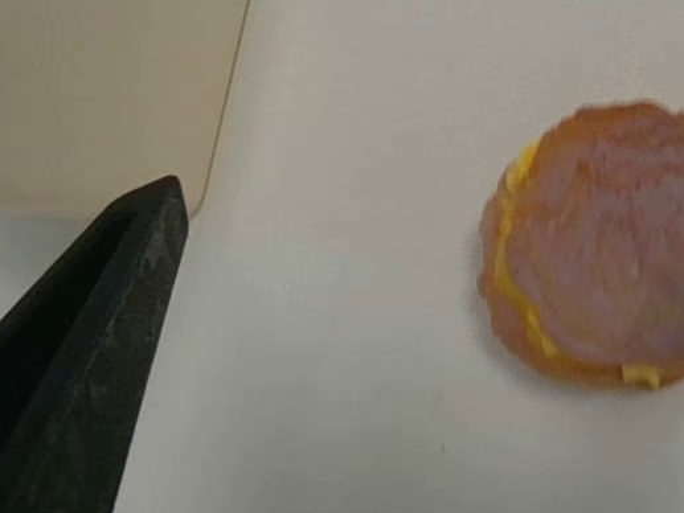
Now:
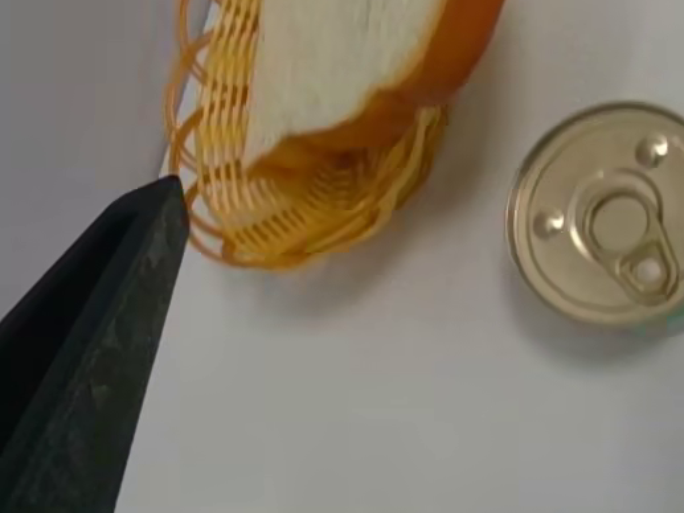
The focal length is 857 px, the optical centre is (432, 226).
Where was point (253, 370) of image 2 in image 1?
out of view
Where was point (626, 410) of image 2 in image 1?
out of view
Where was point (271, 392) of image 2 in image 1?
out of view
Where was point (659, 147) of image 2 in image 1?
out of view
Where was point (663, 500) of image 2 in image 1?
out of view
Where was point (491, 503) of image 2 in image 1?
out of view
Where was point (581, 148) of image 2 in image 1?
out of view
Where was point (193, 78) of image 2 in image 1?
out of view
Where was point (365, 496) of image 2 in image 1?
out of view
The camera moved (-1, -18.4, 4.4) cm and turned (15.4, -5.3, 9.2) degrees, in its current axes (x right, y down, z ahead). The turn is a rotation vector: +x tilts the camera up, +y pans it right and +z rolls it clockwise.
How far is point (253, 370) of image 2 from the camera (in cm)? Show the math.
In image 1: out of view, so can't triangulate
Depth ≈ 35.4 cm
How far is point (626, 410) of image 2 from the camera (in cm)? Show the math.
In image 1: out of view, so can't triangulate
Depth ≈ 26.9 cm
